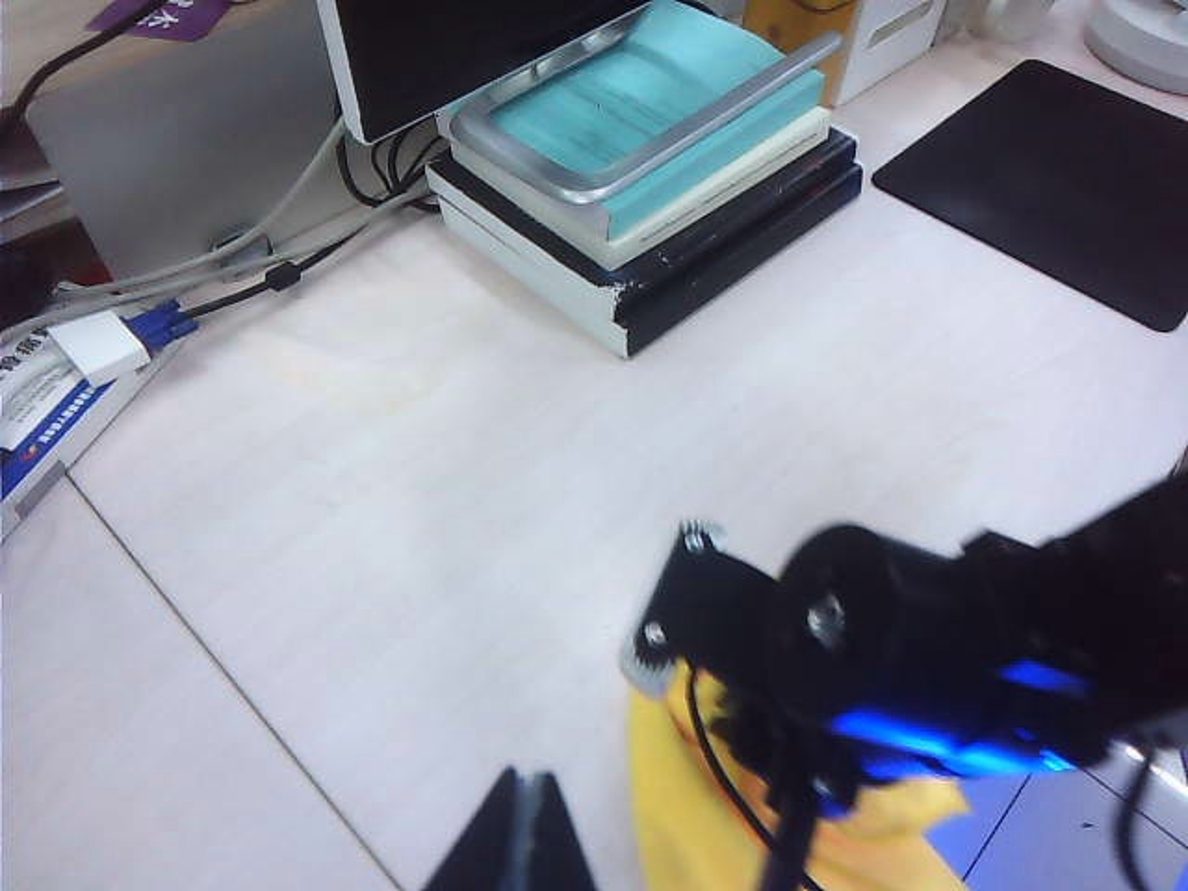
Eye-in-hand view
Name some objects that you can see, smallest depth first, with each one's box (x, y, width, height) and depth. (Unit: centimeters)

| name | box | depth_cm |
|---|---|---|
| black monitor | [317, 0, 327, 143] | 43.1 |
| white video adapter | [48, 310, 102, 78] | 54.3 |
| white cable | [0, 180, 429, 163] | 54.8 |
| book | [451, 108, 379, 161] | 58.2 |
| book | [429, 130, 432, 226] | 59.0 |
| white cable | [56, 119, 289, 178] | 61.2 |
| black mouse pad | [872, 59, 316, 273] | 75.7 |

